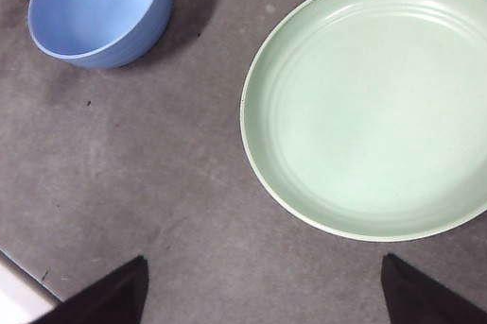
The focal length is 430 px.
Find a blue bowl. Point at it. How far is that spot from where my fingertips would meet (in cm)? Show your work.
Where the fingertips would meet: at (268, 269), depth ≈ 12.3 cm
Blue bowl: at (100, 7), depth ≈ 42.7 cm
Forward = object depth - fingertip depth = 42.7 - 12.3 = 30.4 cm
Right of the fingertips ≈ -16.4 cm
Down from the fingertips ≈ -18.9 cm
Straight-line distance = √(forward² + right² + down²) = √(30.4² + (-16.4)² + (-18.9)²) = 39.4 cm
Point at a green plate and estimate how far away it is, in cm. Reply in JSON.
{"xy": [394, 101], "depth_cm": 31.4}
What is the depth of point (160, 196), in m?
0.350
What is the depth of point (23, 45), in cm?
46.0
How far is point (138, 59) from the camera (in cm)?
40.5
